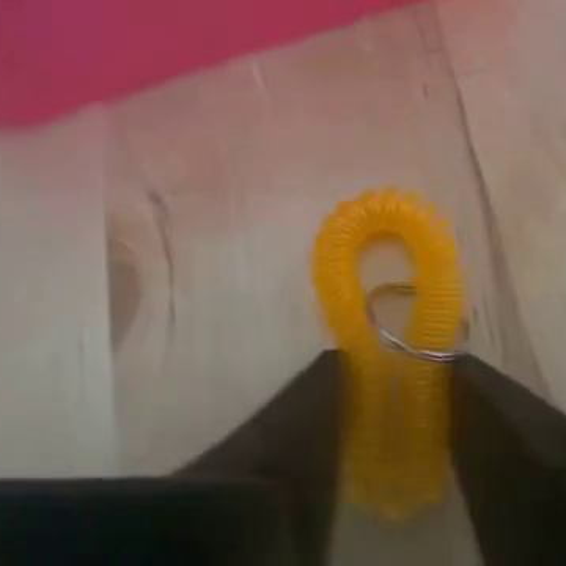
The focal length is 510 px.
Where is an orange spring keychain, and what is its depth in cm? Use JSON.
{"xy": [396, 382], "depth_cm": 10.7}
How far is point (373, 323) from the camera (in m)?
0.112
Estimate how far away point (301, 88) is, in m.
0.132
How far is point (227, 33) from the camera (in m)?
0.126
